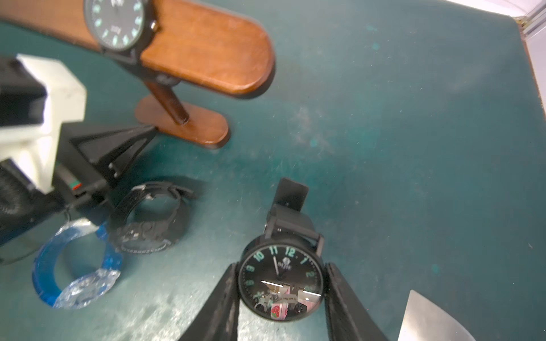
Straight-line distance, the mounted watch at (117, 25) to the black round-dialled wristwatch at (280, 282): 16.9 cm.
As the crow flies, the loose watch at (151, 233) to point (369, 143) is 29.6 cm.
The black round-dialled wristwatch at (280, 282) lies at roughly 9.3 cm from the camera.
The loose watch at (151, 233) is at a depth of 18.5 cm.
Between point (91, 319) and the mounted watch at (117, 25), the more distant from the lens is point (91, 319).
